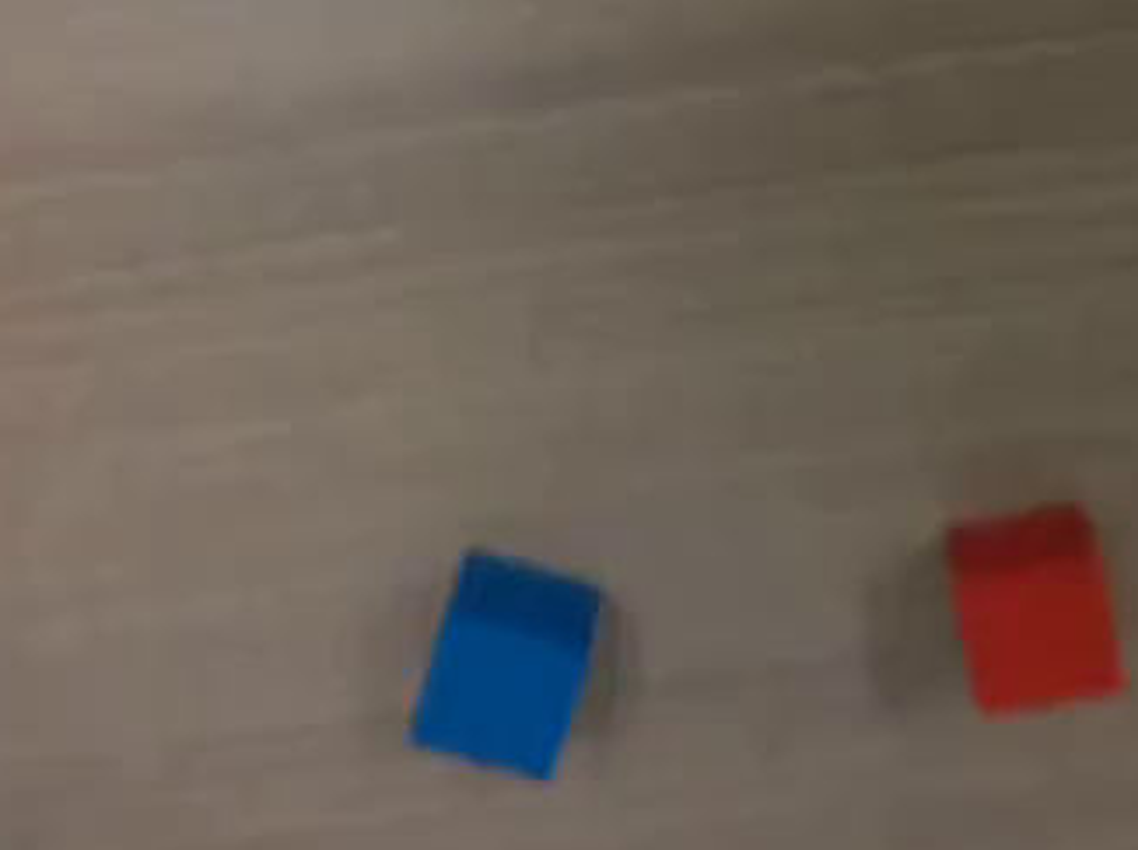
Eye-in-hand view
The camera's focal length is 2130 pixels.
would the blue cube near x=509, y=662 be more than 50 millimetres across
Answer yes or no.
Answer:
no
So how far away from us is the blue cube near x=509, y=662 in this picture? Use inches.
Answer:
13.9 inches
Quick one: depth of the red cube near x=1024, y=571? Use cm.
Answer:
35.2 centimetres
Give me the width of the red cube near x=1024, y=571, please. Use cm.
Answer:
2.4 centimetres
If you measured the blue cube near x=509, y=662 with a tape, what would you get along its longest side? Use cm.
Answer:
3.7 centimetres
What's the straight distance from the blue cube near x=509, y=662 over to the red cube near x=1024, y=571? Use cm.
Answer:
8.6 centimetres
